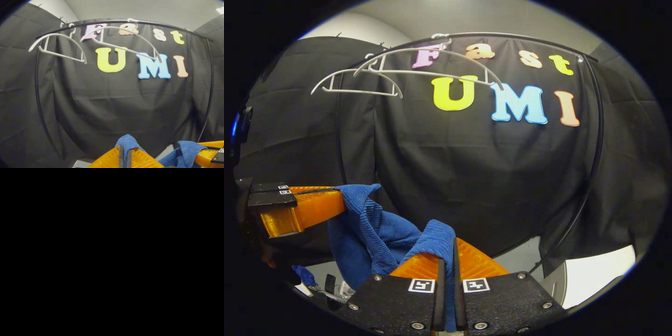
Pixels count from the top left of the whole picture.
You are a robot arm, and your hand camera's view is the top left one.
Query: How long would a straight line from the spot at pixel (x=58, y=32) to the rail near (x=122, y=21) be? Roughly is fine.
Result: ~105 cm.
Query: Estimate the camera's range to the rail near (x=122, y=21). Roughly is fine.
Result: ~35 cm.
Query: Not the pixel distance, the real one: how far is the spot at pixel (x=73, y=150) from the spot at pixel (x=156, y=167)? Roughly is fine.
Result: ~119 cm.
Query: From this vantage point, how far off is the spot at pixel (x=140, y=166)? Roughly is fine.
Result: ~6 cm.
Query: dist the spot at pixel (x=133, y=58) to the spot at pixel (x=175, y=135)? Roughly is fine.
Result: ~127 cm.
Query: Can you tell how far the spot at pixel (x=133, y=58) is from the camera? Roughly is fine.
Result: ~100 cm.
